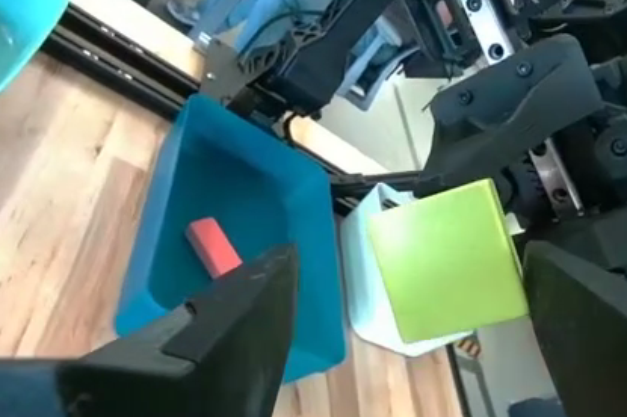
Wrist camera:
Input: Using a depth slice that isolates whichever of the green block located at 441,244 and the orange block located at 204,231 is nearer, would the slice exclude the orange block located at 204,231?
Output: yes
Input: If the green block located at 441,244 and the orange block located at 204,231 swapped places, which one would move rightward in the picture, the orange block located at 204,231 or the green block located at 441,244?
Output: the orange block
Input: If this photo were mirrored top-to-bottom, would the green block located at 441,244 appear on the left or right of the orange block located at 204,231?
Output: right
